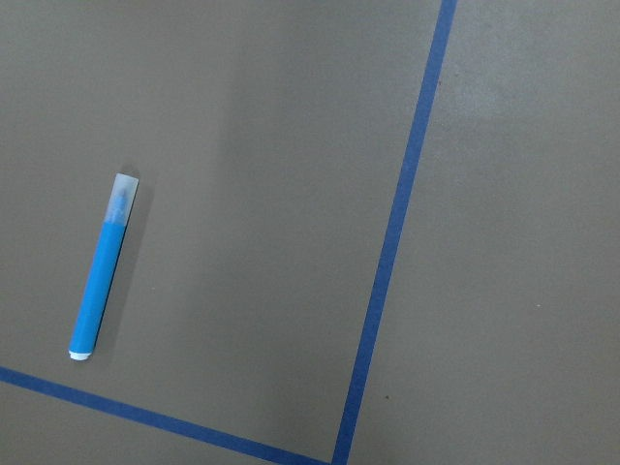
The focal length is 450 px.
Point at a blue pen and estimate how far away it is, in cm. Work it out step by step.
Pixel: (126, 184)
Endpoints: (78, 359), (128, 175)
Size in pixels = sqrt((128 - 78)^2 + (359 - 175)^2) = 191 px
Actual size ≈ 13.3 cm
Distance from the camera = focal length * actual size / size in pixels = 450 * 13.3 / 191 = 31.3 cm
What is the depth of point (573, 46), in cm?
29.8
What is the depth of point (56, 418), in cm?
32.0
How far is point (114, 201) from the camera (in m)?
0.32
